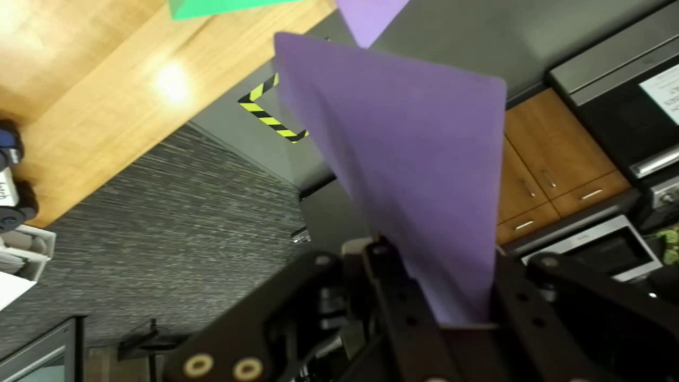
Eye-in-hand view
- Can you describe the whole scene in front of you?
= A purple object is held in black gripper fingers at the bottom of the view, with part of a wooden table at the upper left carrying a green object and another purple piece near its edge. Beyond it are a grey carpeted floor, a grey surface marked with yellow and black striped tape, and wooden cabinets with a microwave on the right. The view is tilted, so the room appears at an angle.
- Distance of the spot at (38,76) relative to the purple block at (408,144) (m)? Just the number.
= 0.338
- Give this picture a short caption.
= Gripper holding a purple object beside a wooden table
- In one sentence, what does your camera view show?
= A black gripper holds a purple, flat-faced object near a wooden tabletop, with a grey carpet and kitchen-like cabinets and appliances behind it.
